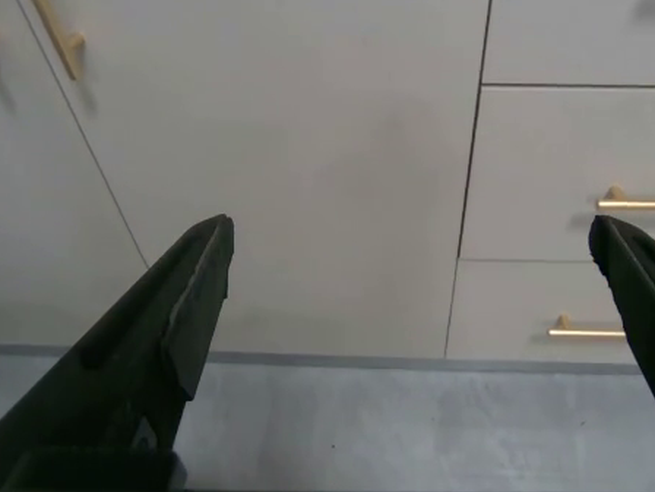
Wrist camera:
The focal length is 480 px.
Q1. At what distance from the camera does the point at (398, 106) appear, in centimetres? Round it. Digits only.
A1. 42

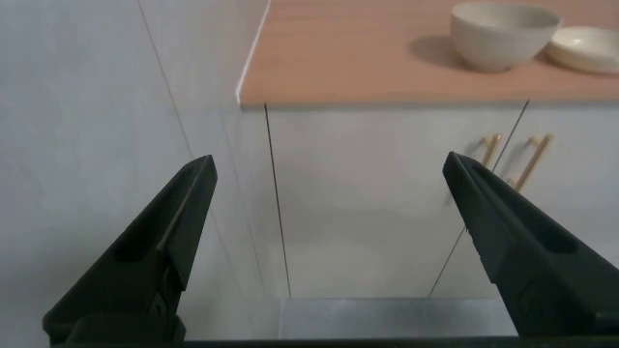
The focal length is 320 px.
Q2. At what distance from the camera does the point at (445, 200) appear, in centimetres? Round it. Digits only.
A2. 61

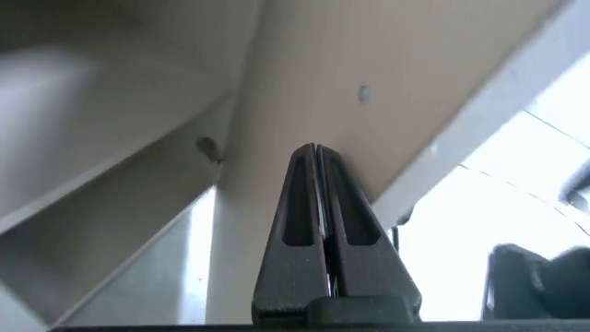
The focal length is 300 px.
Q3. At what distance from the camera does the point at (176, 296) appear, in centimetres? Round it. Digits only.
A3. 66

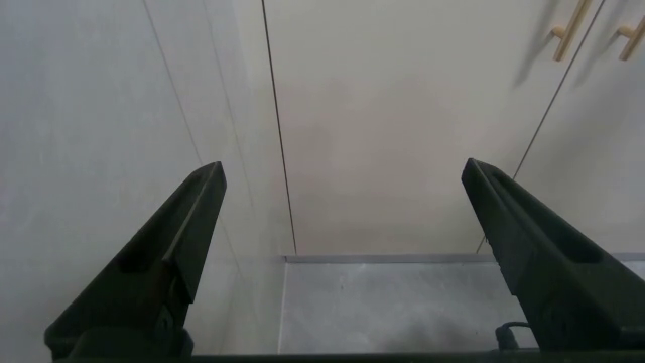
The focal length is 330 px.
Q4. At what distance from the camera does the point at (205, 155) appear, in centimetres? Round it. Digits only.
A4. 27

